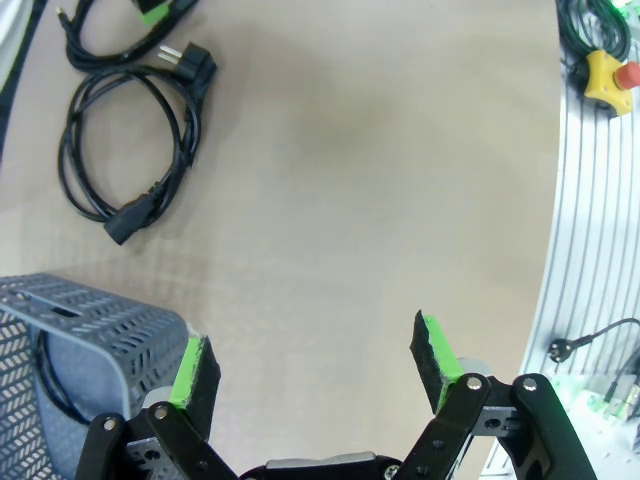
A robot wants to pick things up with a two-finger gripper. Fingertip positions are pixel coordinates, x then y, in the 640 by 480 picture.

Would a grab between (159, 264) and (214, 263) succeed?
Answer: No

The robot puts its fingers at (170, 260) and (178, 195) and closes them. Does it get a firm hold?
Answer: No

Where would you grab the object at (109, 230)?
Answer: [[150, 113], [180, 48]]

